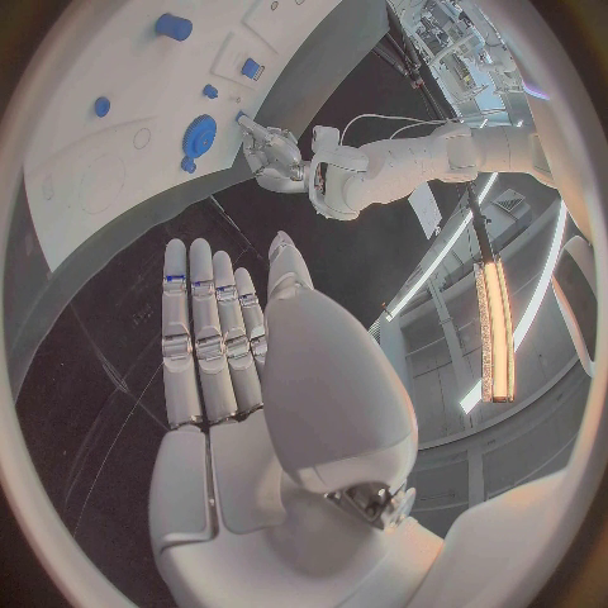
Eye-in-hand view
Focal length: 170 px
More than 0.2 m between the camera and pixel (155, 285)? Yes.
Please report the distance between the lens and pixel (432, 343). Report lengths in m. Looks like 2.354 m.
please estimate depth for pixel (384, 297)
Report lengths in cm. 114.5 cm from the camera.
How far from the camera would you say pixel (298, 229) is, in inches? I'd estimate 39.4 in.
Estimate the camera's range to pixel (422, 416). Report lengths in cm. Pixel (422, 416) sits about 209.8 cm away.
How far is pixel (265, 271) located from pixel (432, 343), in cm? ~289.8 cm
